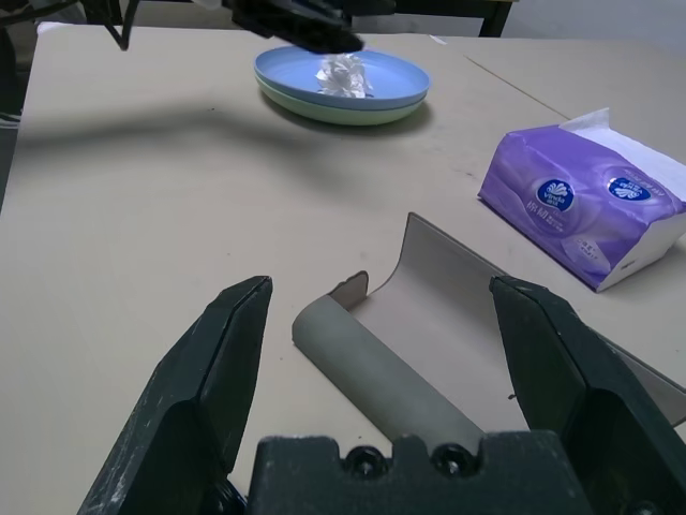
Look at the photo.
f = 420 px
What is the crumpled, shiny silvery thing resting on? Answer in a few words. The blue plate
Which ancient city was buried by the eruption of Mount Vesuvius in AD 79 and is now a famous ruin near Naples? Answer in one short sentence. The city was Pompeii.
So which is further, the crumpled white tissue at pixel (343, 73) or pixel (549, 261)? the crumpled white tissue at pixel (343, 73)
Based on this photo, what's the distance between pixel (602, 384) and the crumpled white tissue at pixel (343, 73)? approx. 0.382 meters
Work out how much farther pixel (237, 178) lies from the camera than pixel (607, 304) does. approx. 0.047 meters
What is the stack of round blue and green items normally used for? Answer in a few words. Serving or holding food
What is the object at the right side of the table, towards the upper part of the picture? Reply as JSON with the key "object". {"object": "purple pack of tissues"}
how far away is pixel (602, 384) from the camera in this shot approx. 0.077 meters
